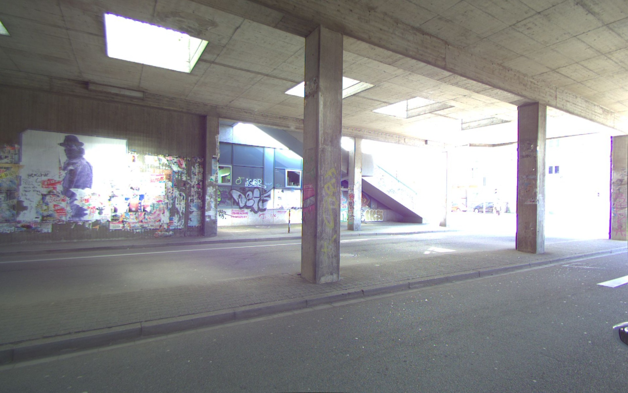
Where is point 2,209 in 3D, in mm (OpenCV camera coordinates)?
(-9172, 305, 9413)

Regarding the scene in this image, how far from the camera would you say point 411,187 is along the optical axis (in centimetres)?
2077

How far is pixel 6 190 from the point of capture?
943 cm

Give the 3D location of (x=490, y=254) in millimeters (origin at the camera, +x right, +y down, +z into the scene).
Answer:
(4465, 1361, 8250)

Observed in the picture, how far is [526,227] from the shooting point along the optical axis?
29.8ft

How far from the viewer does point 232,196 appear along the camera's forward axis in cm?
1646

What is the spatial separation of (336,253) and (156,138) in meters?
7.70

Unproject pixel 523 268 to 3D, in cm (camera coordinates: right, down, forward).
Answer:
(456, 146, 708)

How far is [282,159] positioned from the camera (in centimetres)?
1791

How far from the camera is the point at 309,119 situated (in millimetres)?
5328

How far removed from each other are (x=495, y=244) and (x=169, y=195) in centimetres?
1147

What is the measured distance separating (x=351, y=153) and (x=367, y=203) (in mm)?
5867

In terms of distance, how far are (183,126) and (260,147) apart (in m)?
5.61

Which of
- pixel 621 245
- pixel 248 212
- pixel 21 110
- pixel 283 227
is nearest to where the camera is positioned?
pixel 21 110

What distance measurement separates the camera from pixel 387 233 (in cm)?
1481

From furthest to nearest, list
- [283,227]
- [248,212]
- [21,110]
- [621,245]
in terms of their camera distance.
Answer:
[248,212]
[283,227]
[621,245]
[21,110]

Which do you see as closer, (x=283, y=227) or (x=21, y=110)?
(x=21, y=110)

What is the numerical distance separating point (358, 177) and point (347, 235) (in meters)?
6.19

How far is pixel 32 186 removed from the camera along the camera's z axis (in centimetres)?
976

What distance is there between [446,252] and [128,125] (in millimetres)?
10823

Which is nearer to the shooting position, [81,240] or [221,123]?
[81,240]

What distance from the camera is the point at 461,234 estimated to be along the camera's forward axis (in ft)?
45.8
